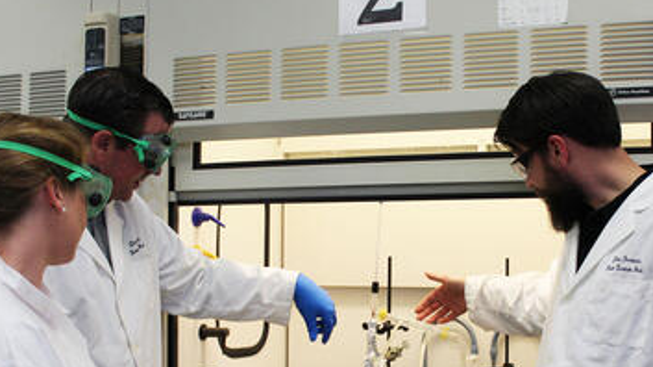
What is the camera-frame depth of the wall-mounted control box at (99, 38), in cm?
258.8
